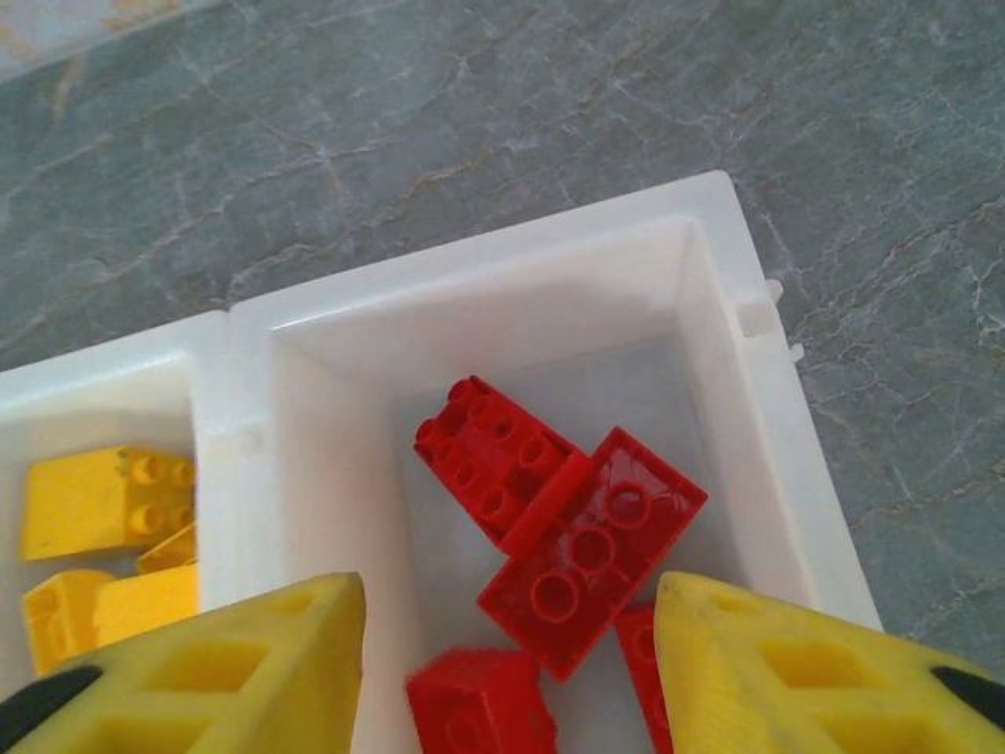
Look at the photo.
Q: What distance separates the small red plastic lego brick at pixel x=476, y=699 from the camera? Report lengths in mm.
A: 148
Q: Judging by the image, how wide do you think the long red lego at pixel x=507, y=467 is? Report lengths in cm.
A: 3.1
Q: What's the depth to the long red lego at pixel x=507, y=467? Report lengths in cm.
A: 16.6
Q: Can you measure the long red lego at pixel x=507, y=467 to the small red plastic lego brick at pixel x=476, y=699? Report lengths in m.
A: 0.057
